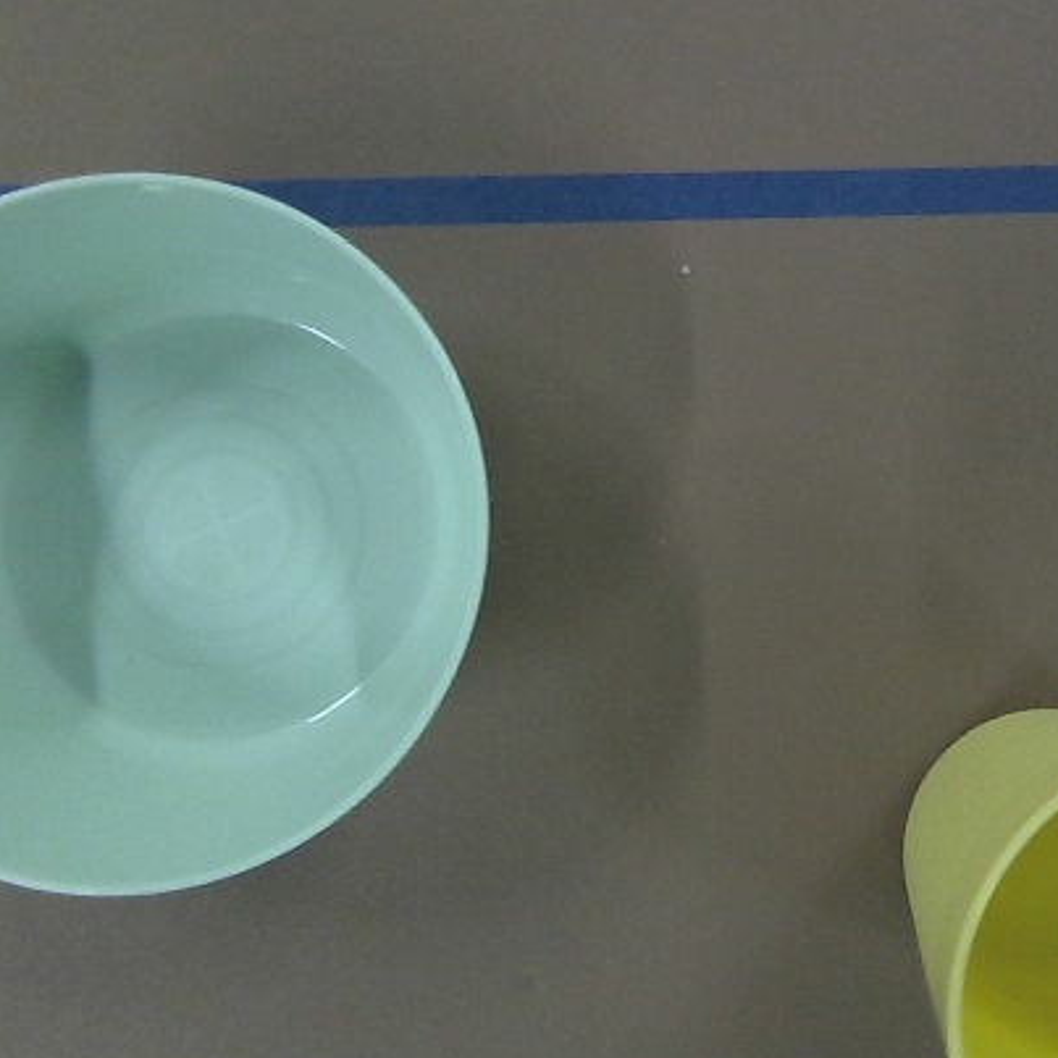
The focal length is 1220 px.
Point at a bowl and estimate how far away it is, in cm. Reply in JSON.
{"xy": [182, 505], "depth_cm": 24.5}
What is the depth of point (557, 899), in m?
0.25
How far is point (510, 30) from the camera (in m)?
0.25
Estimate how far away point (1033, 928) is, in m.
0.25
